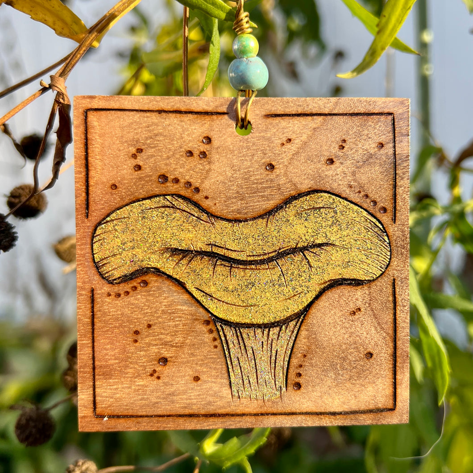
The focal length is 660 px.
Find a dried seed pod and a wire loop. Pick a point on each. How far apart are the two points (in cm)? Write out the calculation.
Dried seed pod: pixel (34, 426), depth ≈ 16.5 cm
Wire loop: pixel (246, 111), depth ≈ 15.6 cm
Offset across the image ≈ 9.4 cm
Depth offset = 16.5 - 15.6 = 0.9 cm
Total distance = sqrt(offset across the image^2 + depth offset^2) = sqrt(9.4^2 + 0.9^2) = 9.4 cm
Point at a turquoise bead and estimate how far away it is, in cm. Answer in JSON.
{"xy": [247, 74], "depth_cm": 15.5}
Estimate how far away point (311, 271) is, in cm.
16.1
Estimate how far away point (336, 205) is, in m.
0.161
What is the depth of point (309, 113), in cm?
15.9
